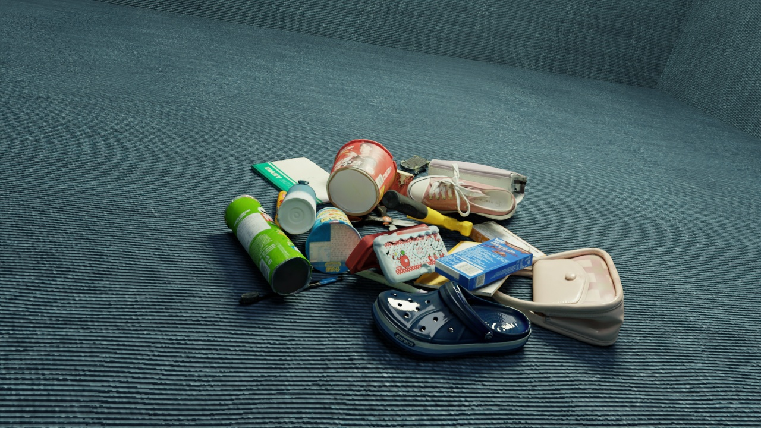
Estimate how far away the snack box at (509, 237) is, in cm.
111.9
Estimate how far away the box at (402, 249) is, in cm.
93.3
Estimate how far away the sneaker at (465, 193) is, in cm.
114.2
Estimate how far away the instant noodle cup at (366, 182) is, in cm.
110.1
